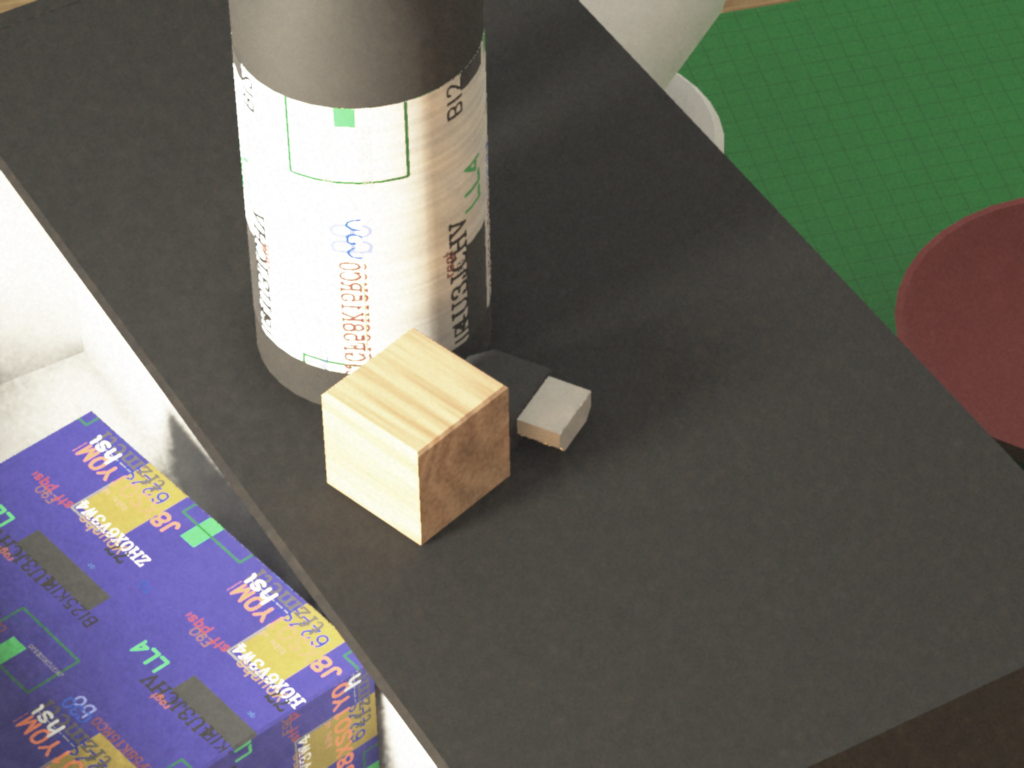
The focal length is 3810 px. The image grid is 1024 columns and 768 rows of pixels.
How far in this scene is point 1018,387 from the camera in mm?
1467

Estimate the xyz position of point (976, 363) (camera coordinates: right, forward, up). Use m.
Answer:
(0.180, 1.475, 0.008)

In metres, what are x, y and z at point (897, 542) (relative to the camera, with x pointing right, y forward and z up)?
(0.105, 1.032, -0.043)

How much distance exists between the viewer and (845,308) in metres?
1.099

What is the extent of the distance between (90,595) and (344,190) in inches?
7.22

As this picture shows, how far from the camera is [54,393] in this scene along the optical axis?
126.9 centimetres

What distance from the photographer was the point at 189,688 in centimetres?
110.5

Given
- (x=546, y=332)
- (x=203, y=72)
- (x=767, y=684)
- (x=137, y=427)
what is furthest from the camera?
(x=137, y=427)

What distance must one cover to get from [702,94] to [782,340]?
18.69 inches

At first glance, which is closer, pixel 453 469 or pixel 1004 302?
pixel 453 469

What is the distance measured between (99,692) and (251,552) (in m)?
0.103

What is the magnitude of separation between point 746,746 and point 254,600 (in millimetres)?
203

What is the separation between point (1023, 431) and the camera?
4.757 feet

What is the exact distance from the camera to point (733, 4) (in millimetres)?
3074

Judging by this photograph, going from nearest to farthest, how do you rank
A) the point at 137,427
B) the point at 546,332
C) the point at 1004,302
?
the point at 546,332 < the point at 137,427 < the point at 1004,302

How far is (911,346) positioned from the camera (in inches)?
56.76

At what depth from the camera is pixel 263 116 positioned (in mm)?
1009

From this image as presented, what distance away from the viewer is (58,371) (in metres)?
1.276

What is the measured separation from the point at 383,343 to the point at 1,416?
0.817 ft

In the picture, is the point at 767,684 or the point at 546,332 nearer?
the point at 767,684

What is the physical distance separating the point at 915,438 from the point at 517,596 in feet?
0.411

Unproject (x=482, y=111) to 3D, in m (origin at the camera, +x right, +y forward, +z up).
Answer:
(-0.008, 1.028, 0.074)
